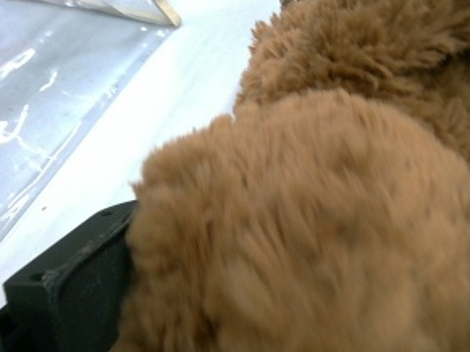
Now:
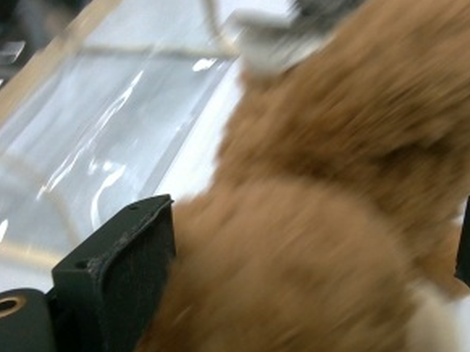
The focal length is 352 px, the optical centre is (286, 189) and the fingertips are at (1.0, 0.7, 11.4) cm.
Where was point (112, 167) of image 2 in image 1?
[2, 133]
